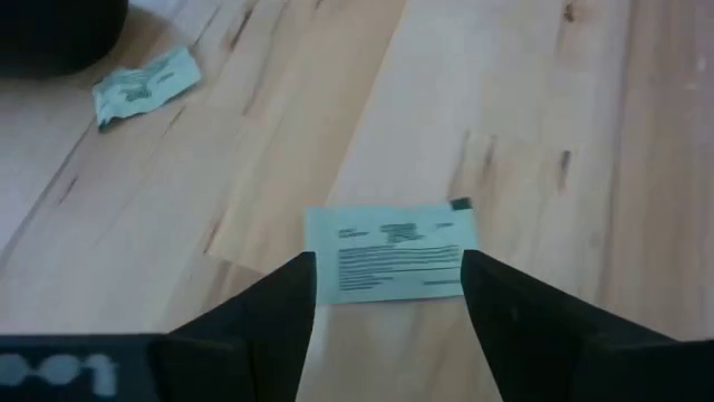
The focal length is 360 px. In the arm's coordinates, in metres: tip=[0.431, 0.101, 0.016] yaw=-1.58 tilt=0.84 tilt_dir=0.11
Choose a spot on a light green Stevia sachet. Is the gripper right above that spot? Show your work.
Light green Stevia sachet: at (391, 254)
Where the gripper would land: (395, 281)
Error right in the picture ~ -0.001 m
Error up in the picture ~ 0.010 m
Picture right, in the arm's axes = (cos(yaw), sin(yaw)) = (cos(-1.58), sin(-1.58)) = (-0.009, -1.000)
Picture up, in the arm's axes = (-sin(yaw), cos(yaw)) = (1.000, -0.009)
Move = error right * picture right + error up * picture up = -0.001 * (-0.009, -1.000) + 0.010 * (1.000, -0.009) = (0.010, 0.001) m
New position = tip + move = (0.431, 0.101) + (0.010, 0.001) = (0.441, 0.102) m
Distance to move = sqrt(0.010**2 + 0.001**2) = 0.010 m
Lined up (within 0.02 m)? 0.010 < 0.02, so yes
